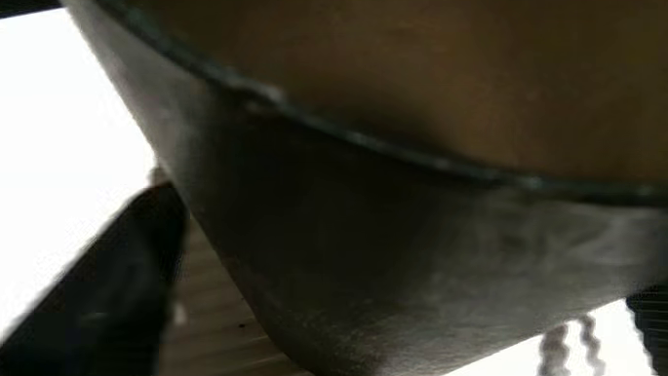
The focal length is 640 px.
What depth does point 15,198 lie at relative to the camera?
15.9 cm

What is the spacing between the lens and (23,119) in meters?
0.17

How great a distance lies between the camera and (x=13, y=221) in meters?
0.16

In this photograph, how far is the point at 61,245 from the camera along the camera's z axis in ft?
0.50

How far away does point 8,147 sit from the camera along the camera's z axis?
0.17m
